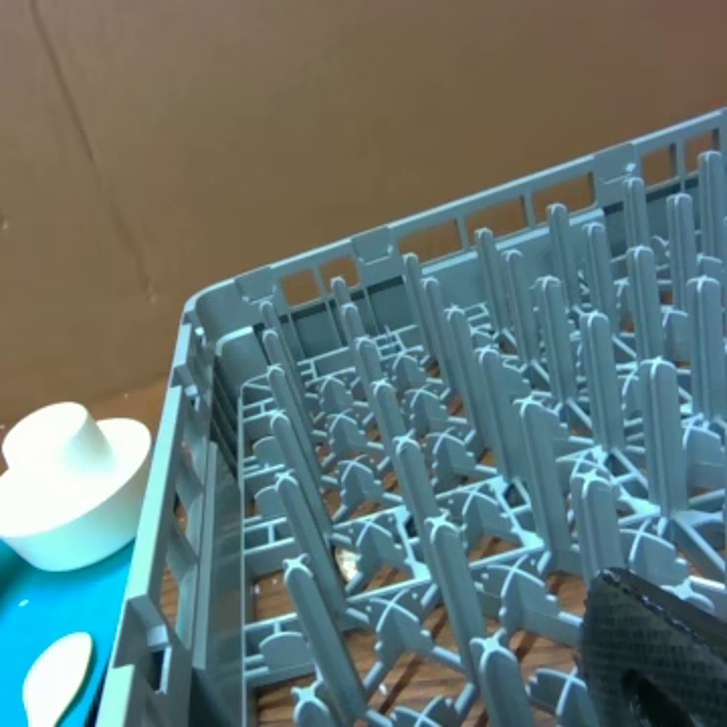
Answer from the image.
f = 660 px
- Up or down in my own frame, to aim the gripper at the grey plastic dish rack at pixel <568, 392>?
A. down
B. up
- A
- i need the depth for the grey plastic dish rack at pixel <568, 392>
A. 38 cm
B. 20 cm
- A
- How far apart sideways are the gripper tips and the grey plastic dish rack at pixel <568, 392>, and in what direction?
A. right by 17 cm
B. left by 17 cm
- A
